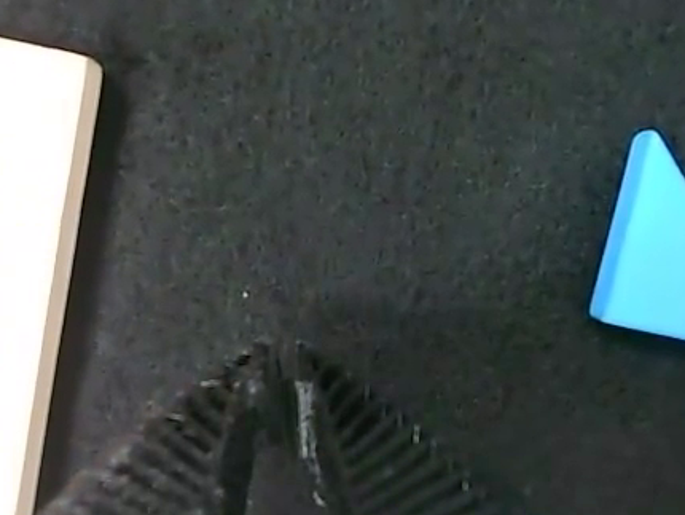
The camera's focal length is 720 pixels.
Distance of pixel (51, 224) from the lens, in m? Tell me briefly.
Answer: In this image, the depth of pixel (51, 224) is roughly 0.127 meters.
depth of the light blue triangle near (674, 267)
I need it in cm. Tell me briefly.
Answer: In camera coordinates, the light blue triangle near (674, 267) has a depth of 12.7 centimeters.
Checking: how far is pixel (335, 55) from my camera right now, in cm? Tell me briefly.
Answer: From the lens, pixel (335, 55) is about 13.2 centimeters away.
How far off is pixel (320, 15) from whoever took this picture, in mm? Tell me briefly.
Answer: In camera coordinates, pixel (320, 15) has a depth of 132 millimeters.
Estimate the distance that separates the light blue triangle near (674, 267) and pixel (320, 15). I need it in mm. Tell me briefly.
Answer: Measured point to point, the light blue triangle near (674, 267) and pixel (320, 15) are 77 millimeters apart.
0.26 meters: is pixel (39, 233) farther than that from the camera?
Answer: No.
